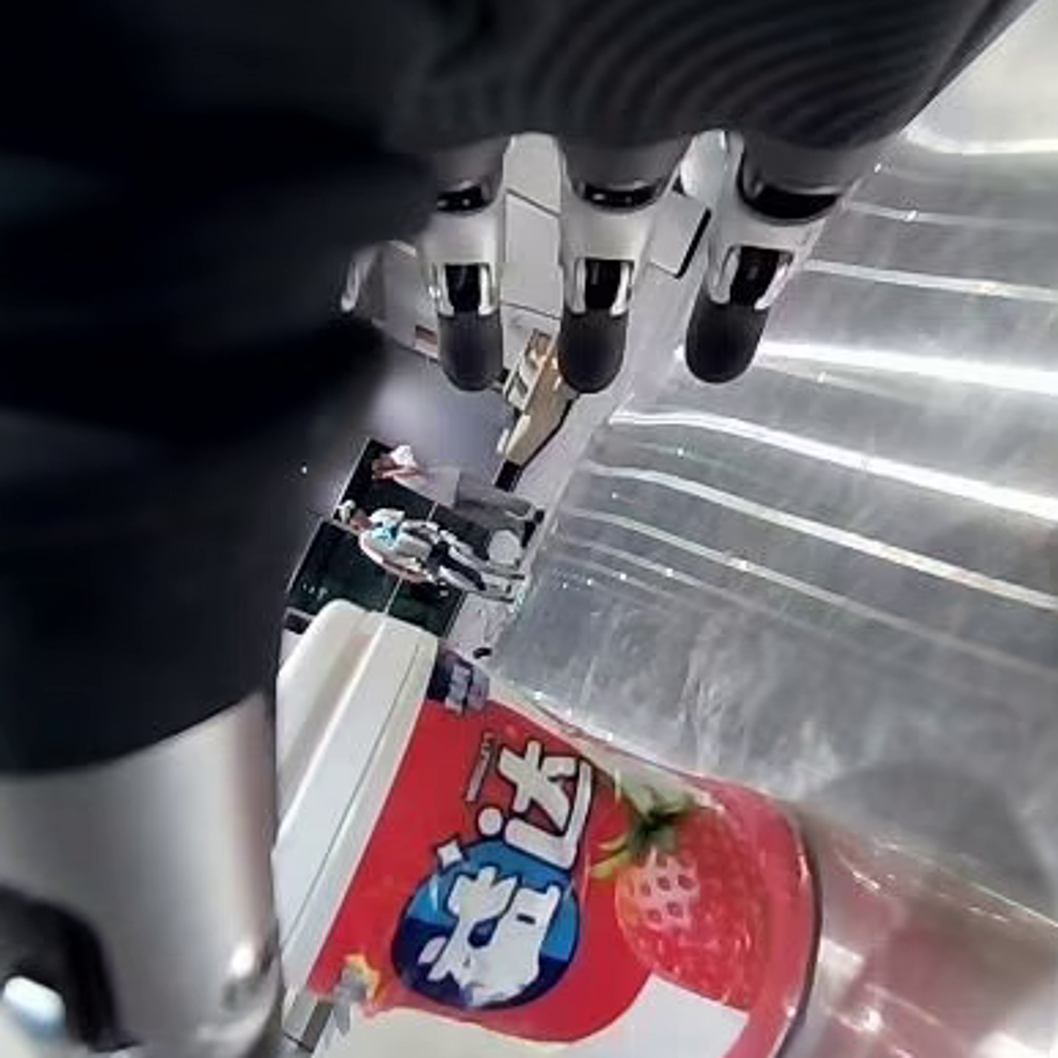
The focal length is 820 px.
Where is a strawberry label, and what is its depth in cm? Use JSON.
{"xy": [580, 898], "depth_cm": 15.1}
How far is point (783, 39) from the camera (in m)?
0.067
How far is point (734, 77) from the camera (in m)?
0.071
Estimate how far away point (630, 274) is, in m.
0.170
